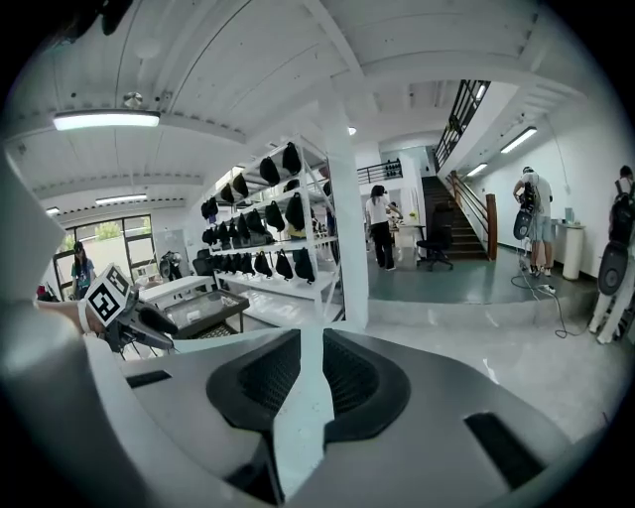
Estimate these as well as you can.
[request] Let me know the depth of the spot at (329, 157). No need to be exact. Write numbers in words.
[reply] One hundred thirty-five centimetres
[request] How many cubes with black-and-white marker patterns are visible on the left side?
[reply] There is one cube with black-and-white marker patterns.
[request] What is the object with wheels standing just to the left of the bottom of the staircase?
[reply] It is a black office chair.
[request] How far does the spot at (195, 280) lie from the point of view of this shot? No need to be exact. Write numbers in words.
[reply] One hundred fifty-one centimetres
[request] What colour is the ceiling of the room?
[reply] White
